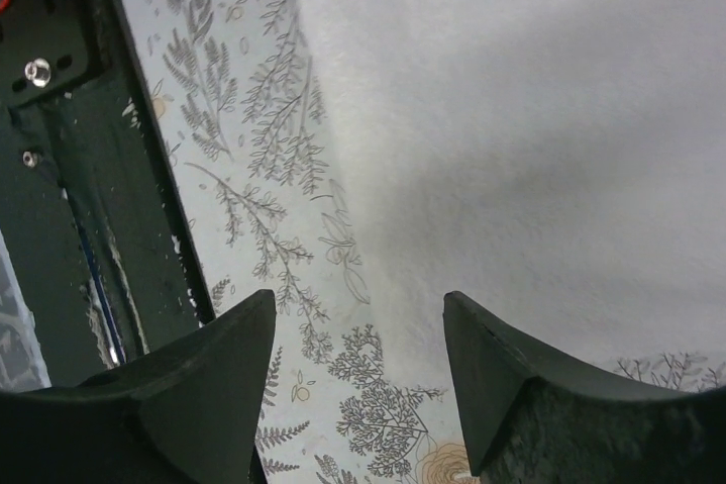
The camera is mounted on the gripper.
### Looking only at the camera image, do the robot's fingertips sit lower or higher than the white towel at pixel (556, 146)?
Lower

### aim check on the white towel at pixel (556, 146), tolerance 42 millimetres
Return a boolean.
False

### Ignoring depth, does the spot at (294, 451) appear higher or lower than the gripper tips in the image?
Lower

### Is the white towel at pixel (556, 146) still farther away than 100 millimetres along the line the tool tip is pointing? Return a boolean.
False

